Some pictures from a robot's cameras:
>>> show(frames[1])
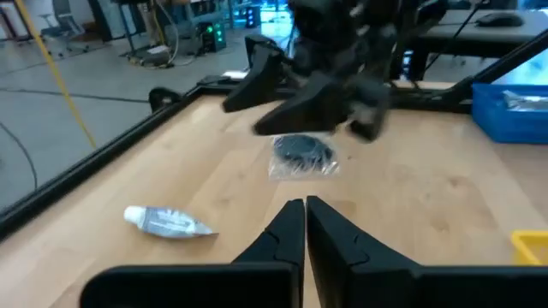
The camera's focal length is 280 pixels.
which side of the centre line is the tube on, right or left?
Left
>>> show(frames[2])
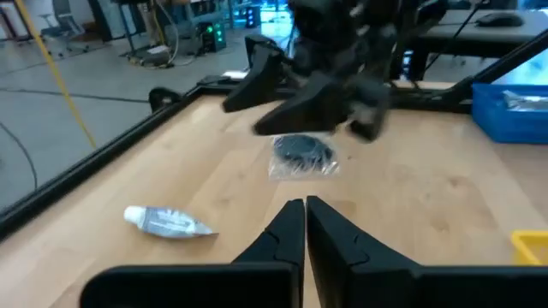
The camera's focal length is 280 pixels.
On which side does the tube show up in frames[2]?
Left
